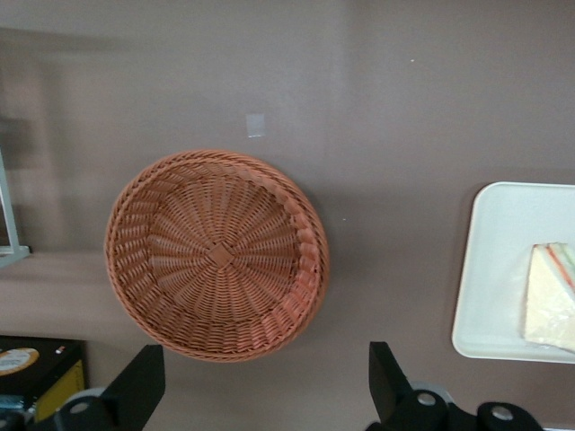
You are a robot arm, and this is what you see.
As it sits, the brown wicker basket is 2 inches tall.
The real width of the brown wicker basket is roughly 11 inches.
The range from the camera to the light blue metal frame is 20 inches.
